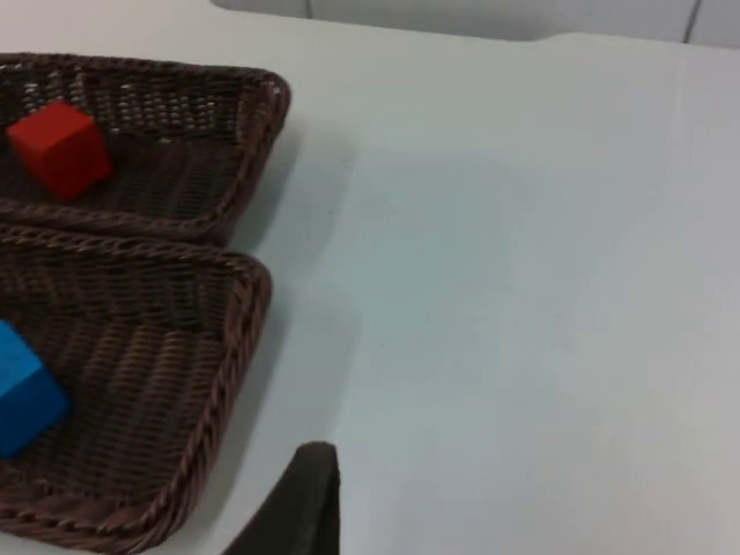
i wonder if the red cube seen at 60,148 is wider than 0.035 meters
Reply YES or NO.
YES
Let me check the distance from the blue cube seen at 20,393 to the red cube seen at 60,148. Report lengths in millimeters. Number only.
214
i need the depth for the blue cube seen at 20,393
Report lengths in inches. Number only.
15.8
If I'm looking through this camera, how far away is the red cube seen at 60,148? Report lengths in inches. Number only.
20.9
